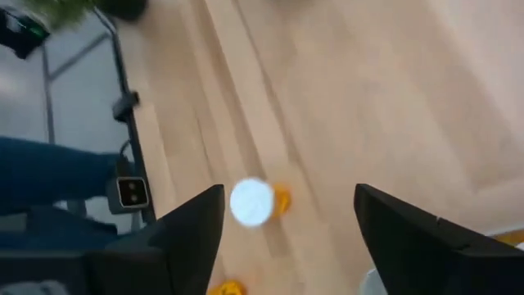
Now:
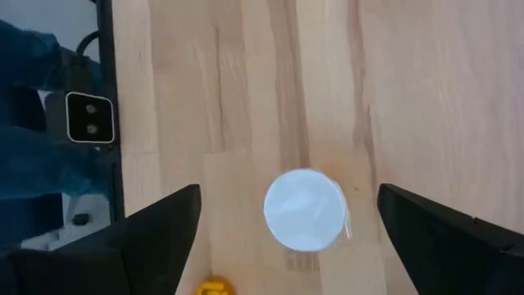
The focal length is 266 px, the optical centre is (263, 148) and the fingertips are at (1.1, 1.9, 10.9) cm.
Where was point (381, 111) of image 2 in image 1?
[301, 139]
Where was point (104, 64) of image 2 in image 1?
[136, 159]
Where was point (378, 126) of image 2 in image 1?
[302, 150]
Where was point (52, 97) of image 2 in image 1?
[109, 183]
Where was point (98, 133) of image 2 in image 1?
[138, 200]
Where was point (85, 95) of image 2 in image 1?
[127, 178]
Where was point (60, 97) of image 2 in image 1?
[114, 182]
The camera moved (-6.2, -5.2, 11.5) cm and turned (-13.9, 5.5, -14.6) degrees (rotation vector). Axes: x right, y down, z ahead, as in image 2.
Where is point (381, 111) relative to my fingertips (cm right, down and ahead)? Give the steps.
In image 1: (301, 139)
Lens distortion: small
Corrected for the turn = (301, 139) rotated by (13.9, -5.5, 14.6) degrees = (286, 81)
Disparity in x = 286 - 381 = -95 px
Pixels from centre = 286 - 263 = 23 px
Depth = (focal length * move right - pixels from centre * move ahead) / disparity = (266 * (-6.2) - 23 * 11.5) / (-95) = (-1649.2 - 264.5) / (-95) = -1913.7 / (-95) = 20.1 cm
Right of the camera = (x - centre x) * depth / focal length = (381 - 263) * 20.1 / 266 = 8.9 cm
Down from the camera = (y - centre y) * depth / focal length = (111 - 148) * 20.1 / 266 = -2.8 cm
Offset = (right, down, depth) - fingertips = (8.9, -2.8, 20.1) - (1.1, 1.9, 10.9) = (7.8, -4.7, 9.2) cm
Between the fingers? no
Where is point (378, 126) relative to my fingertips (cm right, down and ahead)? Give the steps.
In image 1: (302, 150)
Lens distortion: small
Corrected for the turn = (302, 150) rotated by (13.9, -5.5, 14.6) degrees = (283, 92)
Disparity in x = 283 - 378 = -95 px
Pixels from centre = 283 - 263 = 20 px
Depth = (focal length * move right - pixels from centre * move ahead) / disparity = (266 * (-6.2) - 20 * 11.5) / (-95) = (-1649.2 - 230) / (-95) = -1879.2 / (-95) = 19.8 cm
Right of the camera ~ 8.7 cm
Down from the camera ~ -1.7 cm
Offset = (right, down, depth) - fingertips = (8.7, -1.7, 19.8) - (1.1, 1.9, 10.9) = (7.6, -3.6, 8.9) cm
Between the fingers? no
